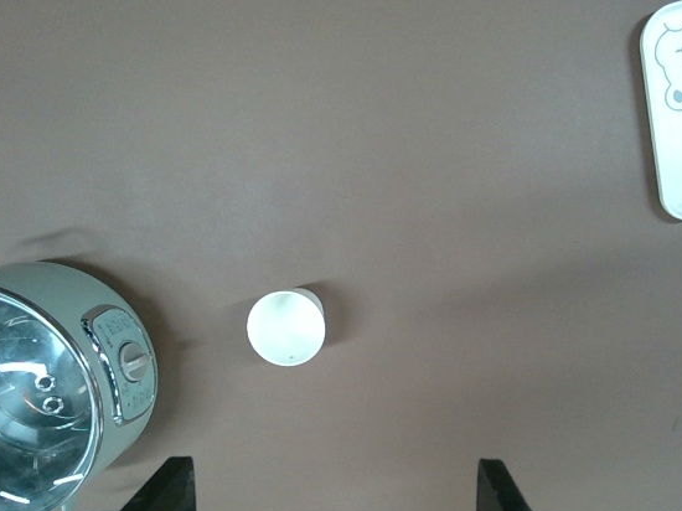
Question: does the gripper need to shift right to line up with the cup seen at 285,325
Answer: No

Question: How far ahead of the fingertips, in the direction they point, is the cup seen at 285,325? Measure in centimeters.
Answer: Around 34.4 cm

